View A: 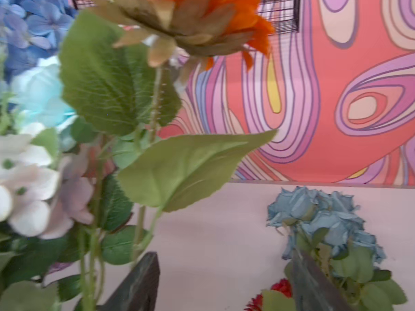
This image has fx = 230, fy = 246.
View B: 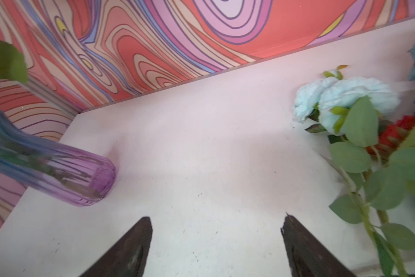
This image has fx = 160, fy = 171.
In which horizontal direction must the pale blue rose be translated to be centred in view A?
Right.
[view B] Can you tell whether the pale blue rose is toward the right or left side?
Right.
